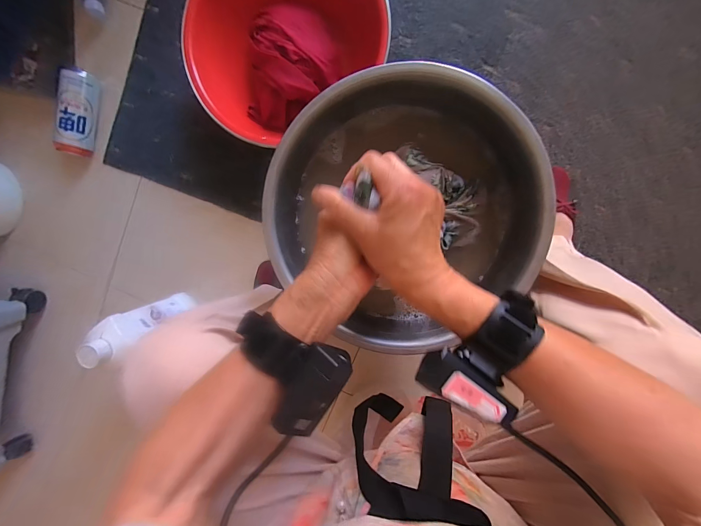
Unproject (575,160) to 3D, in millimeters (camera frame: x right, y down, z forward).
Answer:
(441, -200, 613)

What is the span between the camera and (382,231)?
231mm

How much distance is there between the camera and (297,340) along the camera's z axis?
0.244m

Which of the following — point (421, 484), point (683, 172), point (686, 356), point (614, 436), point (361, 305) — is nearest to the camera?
point (614, 436)

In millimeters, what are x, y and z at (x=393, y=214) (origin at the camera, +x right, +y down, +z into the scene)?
(31, -36, 227)

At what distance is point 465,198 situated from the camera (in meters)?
0.451

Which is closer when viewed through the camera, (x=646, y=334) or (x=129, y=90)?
(x=646, y=334)

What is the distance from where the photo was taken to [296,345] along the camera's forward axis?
243 millimetres

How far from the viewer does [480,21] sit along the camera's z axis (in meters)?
0.597

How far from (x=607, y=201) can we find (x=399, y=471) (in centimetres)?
64.4

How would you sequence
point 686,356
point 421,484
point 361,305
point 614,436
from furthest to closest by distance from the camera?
point 361,305
point 421,484
point 686,356
point 614,436

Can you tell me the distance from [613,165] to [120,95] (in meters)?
1.048

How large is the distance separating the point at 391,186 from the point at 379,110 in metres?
0.276

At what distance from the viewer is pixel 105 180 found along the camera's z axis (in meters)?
0.711

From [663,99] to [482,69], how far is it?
336mm

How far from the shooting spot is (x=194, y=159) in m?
0.680

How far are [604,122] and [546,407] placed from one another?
0.638 metres

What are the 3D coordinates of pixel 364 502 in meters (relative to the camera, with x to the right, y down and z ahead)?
(0.013, 0.223, 0.290)

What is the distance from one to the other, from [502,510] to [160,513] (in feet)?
0.980

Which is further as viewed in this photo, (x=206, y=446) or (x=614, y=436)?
(x=206, y=446)

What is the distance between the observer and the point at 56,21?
0.726m

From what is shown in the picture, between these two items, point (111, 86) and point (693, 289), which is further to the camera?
point (111, 86)

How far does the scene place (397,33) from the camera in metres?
0.610
